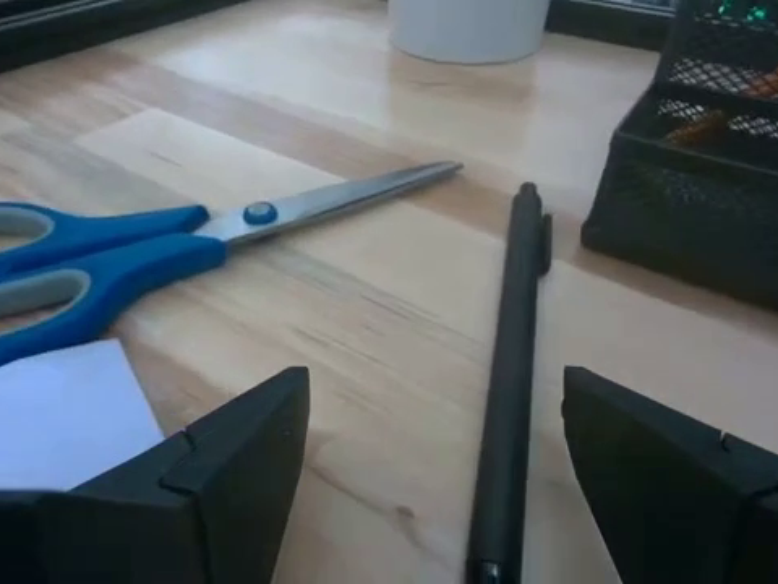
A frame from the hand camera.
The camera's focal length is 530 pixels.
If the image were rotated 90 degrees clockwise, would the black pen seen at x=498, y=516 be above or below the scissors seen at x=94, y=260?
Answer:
below
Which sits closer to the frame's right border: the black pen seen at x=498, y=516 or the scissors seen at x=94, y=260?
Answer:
the black pen
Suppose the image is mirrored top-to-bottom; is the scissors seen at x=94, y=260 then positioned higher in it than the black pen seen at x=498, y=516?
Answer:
no
